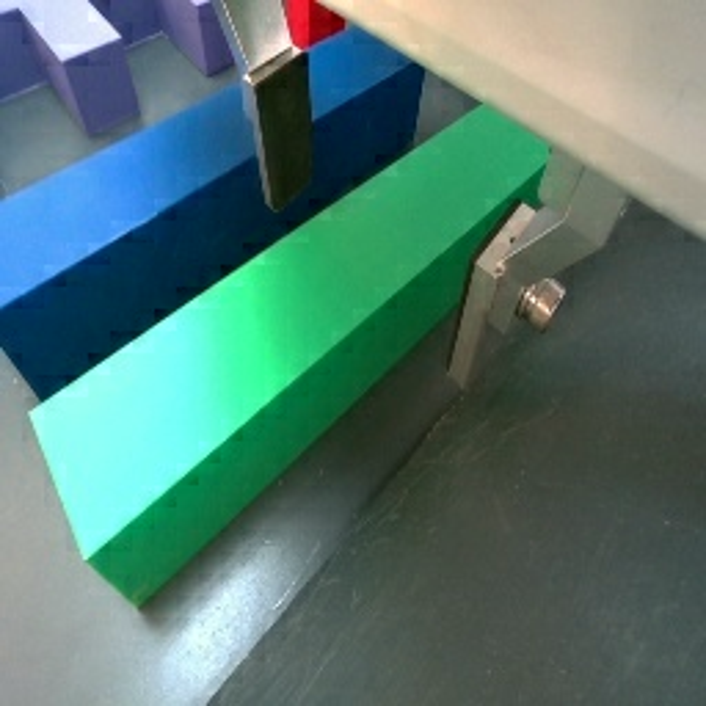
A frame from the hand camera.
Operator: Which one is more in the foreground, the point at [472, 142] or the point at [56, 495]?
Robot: The point at [56, 495].
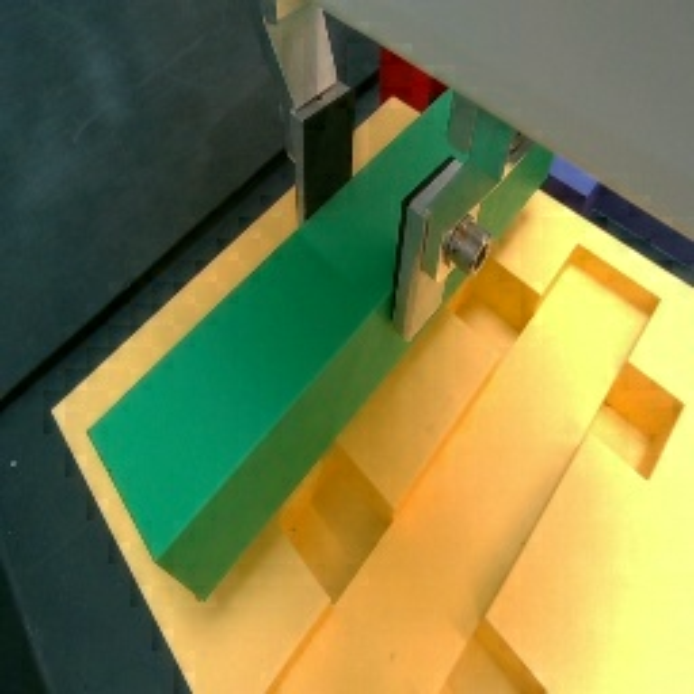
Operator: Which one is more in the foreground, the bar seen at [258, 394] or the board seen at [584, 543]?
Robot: The bar.
